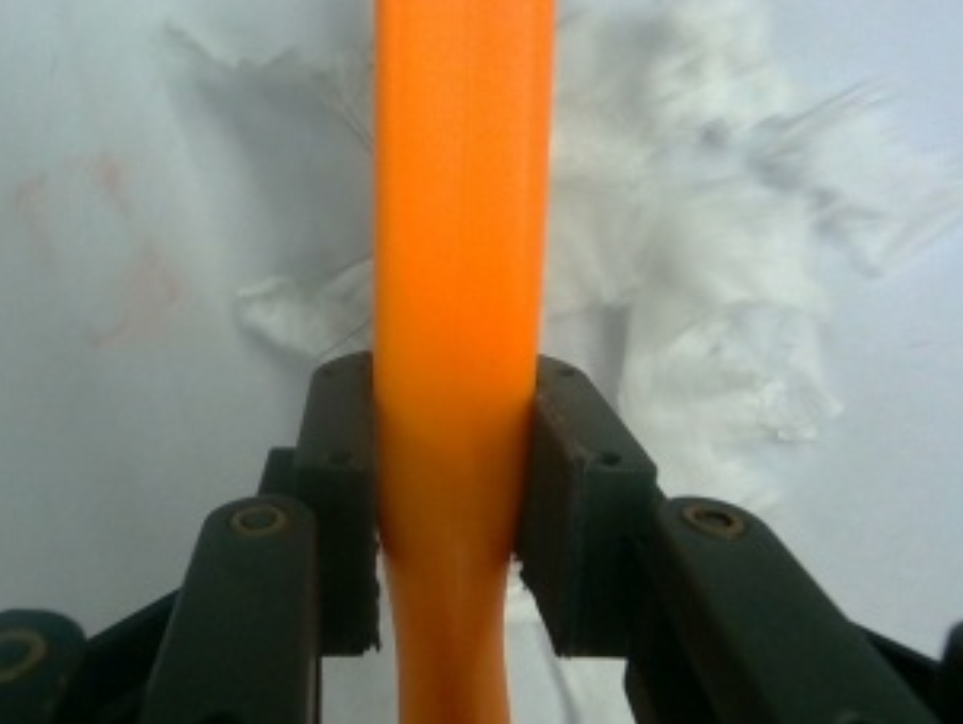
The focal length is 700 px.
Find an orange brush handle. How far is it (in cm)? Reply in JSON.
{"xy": [463, 39], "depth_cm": 8.0}
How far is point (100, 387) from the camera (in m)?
0.166
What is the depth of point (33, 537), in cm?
16.2
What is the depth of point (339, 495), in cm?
7.6
